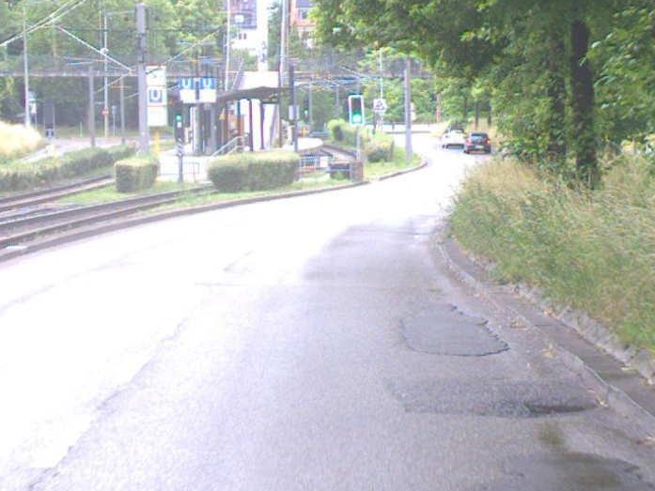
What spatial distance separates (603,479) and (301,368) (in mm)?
8062

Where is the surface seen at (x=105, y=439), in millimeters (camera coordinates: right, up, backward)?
(-1202, -1045, -17441)

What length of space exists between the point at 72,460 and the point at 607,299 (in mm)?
12338

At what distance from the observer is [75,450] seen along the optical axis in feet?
55.3

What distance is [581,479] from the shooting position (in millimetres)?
15605

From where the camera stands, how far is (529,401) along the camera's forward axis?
811 inches

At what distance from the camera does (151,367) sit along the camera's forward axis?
76.3ft

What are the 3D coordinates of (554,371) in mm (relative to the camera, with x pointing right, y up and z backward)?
(1643, -906, -23311)

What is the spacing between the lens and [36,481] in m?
15.2

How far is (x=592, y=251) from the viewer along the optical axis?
94.7 feet

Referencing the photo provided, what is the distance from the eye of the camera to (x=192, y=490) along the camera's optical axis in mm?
14838

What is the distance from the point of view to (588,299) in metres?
29.1

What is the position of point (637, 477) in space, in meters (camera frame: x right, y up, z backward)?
(1.49, -1.11, -15.50)

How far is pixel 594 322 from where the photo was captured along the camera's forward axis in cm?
2761
